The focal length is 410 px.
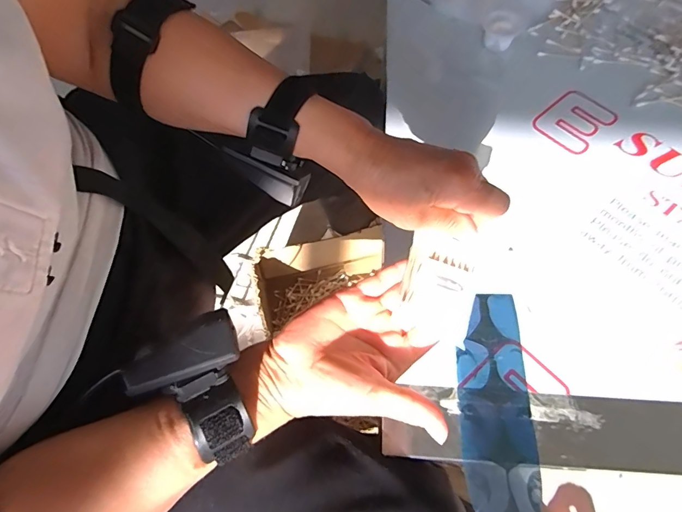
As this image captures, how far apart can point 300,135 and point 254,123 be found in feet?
0.107

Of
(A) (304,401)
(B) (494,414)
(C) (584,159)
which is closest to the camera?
(A) (304,401)

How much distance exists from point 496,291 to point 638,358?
0.432 feet

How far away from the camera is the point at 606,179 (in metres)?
0.444

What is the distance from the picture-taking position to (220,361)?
0.849ft

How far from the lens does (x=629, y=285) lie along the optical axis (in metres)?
0.397

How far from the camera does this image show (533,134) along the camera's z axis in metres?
0.485

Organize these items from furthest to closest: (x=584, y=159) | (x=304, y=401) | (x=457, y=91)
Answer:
(x=457, y=91), (x=584, y=159), (x=304, y=401)

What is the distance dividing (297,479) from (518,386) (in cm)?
20.1

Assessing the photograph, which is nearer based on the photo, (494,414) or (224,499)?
(224,499)

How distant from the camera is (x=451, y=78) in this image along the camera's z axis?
526 mm

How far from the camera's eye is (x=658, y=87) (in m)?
0.513

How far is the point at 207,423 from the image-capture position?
24.6 cm

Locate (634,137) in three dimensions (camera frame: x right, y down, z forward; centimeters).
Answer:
(34.2, -13.8, 47.4)

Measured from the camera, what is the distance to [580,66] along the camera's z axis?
531mm

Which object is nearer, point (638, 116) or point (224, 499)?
point (224, 499)

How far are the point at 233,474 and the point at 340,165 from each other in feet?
0.750

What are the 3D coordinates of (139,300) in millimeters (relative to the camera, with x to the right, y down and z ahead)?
(-160, 35, 323)

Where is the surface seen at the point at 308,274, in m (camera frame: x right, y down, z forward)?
(-0.070, 0.040, 0.875)

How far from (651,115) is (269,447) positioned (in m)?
0.561

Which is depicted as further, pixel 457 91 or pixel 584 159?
pixel 457 91

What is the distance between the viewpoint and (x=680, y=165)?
45.3 cm

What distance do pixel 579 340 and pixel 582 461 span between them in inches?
4.00
